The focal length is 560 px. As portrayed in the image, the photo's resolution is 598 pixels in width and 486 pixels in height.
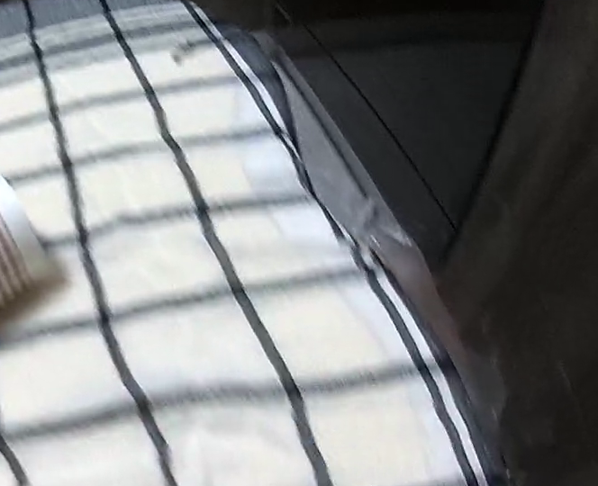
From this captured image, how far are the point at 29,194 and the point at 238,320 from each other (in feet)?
0.456

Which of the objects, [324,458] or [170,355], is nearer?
[324,458]

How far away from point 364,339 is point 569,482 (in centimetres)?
40.4

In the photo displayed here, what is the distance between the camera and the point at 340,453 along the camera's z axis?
8.08 inches

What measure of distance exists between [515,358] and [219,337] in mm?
442

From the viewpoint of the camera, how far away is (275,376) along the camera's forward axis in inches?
8.72

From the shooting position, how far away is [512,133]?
0.494 metres

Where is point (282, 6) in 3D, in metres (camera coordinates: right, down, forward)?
(-0.006, -0.442, 0.977)

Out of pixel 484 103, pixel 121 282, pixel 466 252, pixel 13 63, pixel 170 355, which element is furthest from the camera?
pixel 466 252

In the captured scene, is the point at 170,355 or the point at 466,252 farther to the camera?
the point at 466,252

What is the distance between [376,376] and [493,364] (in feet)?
1.448

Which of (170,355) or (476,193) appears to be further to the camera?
(476,193)

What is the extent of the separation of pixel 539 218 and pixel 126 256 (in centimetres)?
38.9

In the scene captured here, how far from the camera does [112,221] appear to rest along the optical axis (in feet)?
0.872

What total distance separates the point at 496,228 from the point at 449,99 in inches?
5.65

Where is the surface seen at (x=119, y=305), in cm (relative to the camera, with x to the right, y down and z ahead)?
(-8.0, 2.7, 23.7)

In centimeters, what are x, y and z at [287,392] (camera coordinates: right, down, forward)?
(-0.4, 6.0, 21.8)

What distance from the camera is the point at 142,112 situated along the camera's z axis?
0.319m

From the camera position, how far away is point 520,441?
1.876 feet

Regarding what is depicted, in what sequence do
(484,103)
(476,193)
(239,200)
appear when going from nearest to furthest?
1. (239,200)
2. (484,103)
3. (476,193)

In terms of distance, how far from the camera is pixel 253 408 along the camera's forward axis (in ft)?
0.697

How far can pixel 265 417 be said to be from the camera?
0.211 m

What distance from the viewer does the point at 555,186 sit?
1.490 feet
